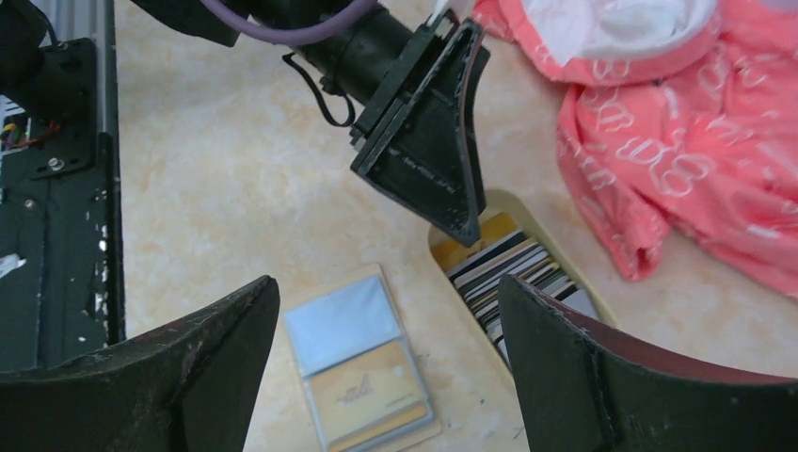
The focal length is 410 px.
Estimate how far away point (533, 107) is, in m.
0.458
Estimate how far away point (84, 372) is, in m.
0.063
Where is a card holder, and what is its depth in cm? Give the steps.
Location: (370, 404)
Edges: (305, 389), (409, 348)
Size in pixels = √((409 − 305)² + (389 − 348)²) = 112 px
True size ≈ 9.6 cm
Depth = focal length × true size ÷ size in pixels = 410 × 9.6 ÷ 112 = 35.1 cm
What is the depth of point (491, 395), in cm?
35.1
